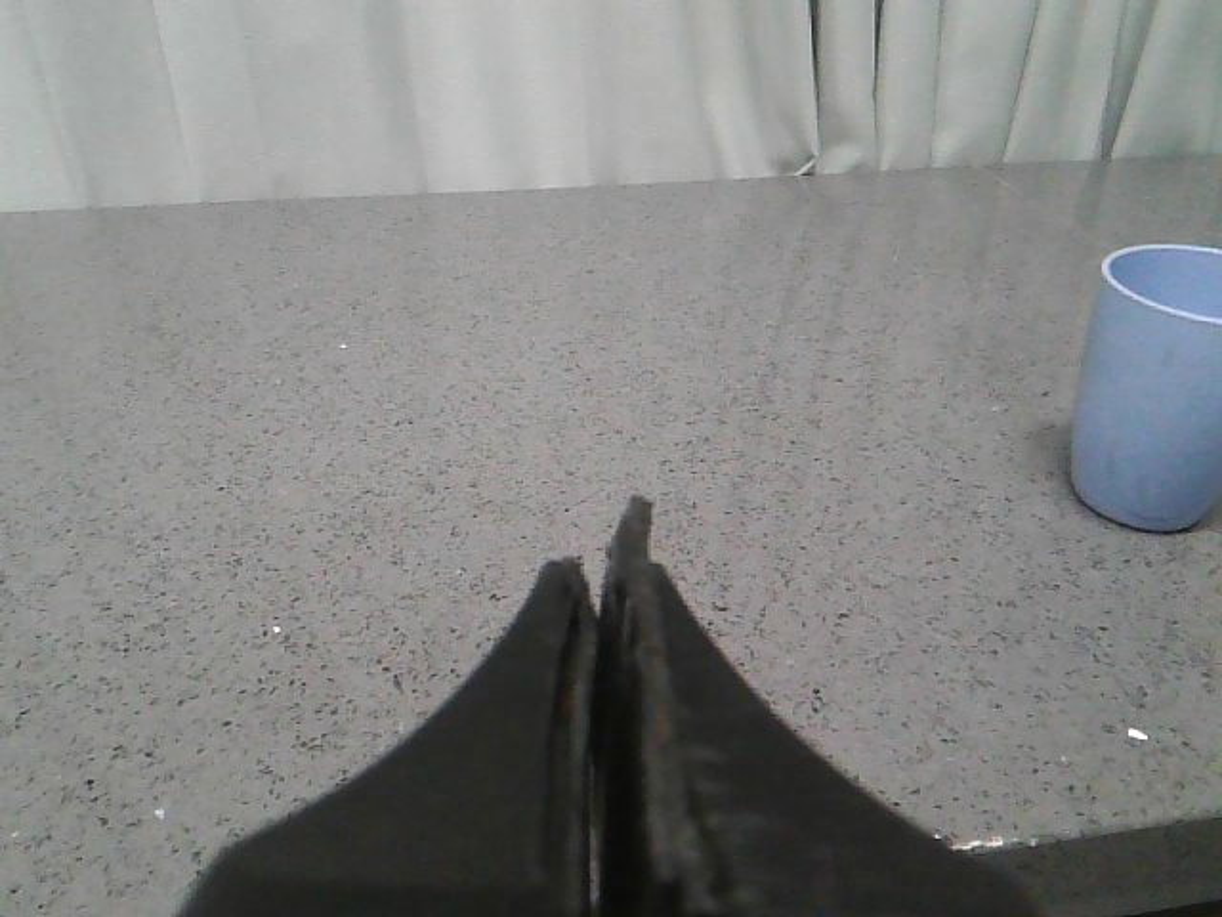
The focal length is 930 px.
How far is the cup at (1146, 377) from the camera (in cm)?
39.5
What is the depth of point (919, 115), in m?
0.83
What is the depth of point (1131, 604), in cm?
36.8
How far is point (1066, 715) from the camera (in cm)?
32.4
